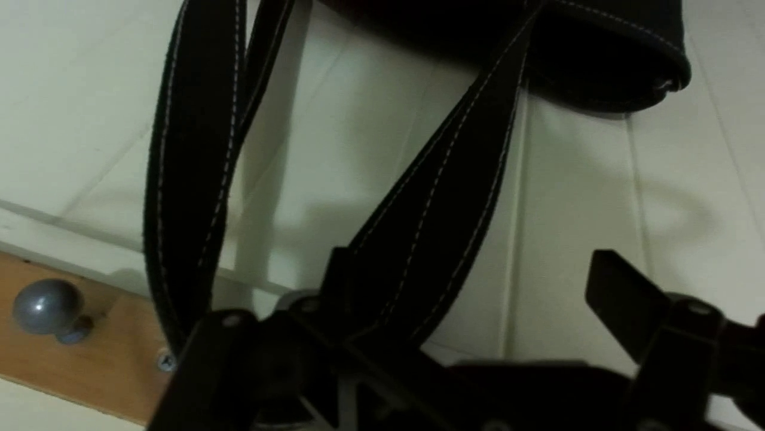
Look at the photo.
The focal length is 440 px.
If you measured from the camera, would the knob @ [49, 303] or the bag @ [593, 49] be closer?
The knob.
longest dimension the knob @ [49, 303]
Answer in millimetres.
28 millimetres.
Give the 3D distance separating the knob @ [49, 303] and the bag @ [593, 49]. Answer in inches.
14.8 inches.
